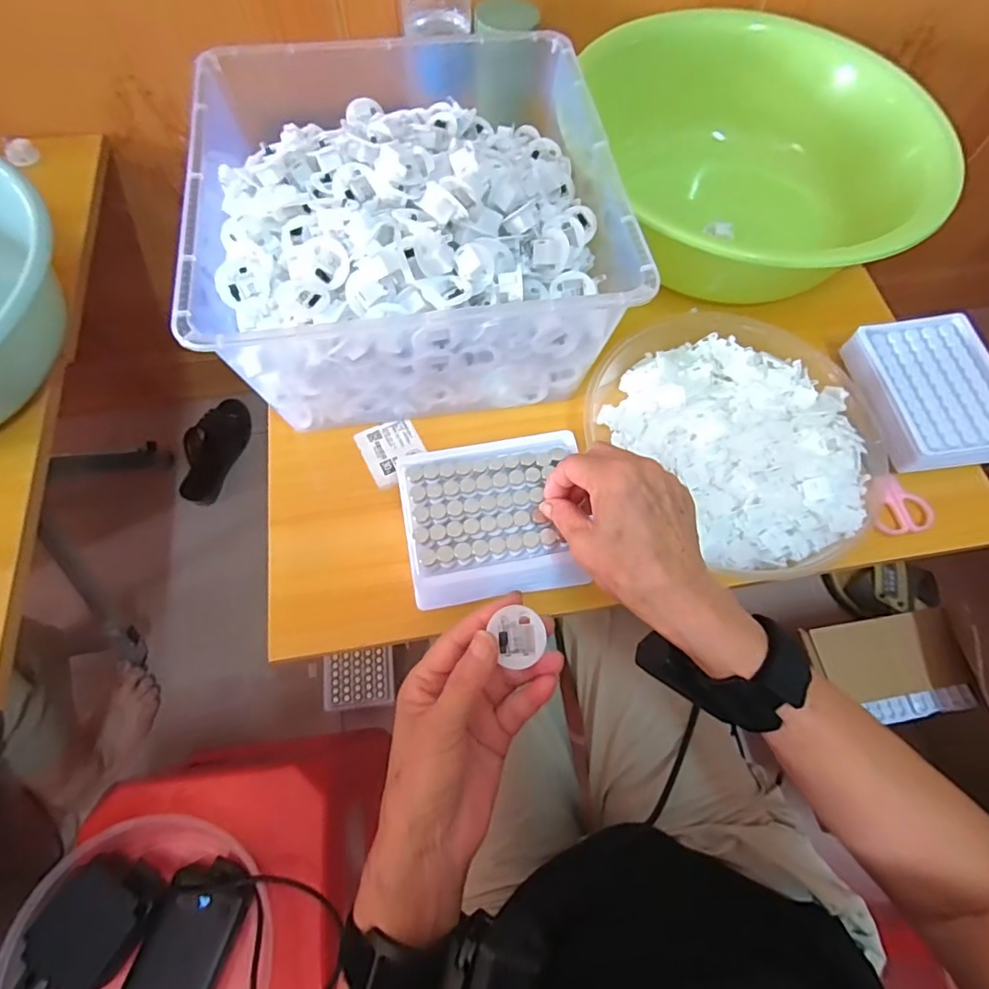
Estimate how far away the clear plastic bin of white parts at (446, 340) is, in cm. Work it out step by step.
Endpoints: (175, 273), (659, 273)
Physical size ~ 40.2 cm
Size in pixels = 659 - 175 = 484 px
Focal length ~ 550 px
Distance = focal length * physical size / size in pixels = 550 * 40.2 / 484 = 45.7 cm
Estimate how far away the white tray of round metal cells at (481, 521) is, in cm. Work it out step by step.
Endpoints: (398, 480), (577, 451)
Physical size ~ 12.5 cm
Size in pixels = sqrt((577 - 398)**2 + (480 - 451)**2) = 181 px
Distance = focal length * physical size / size in pixels = 550 * 12.5 / 181 = 38.0 cm
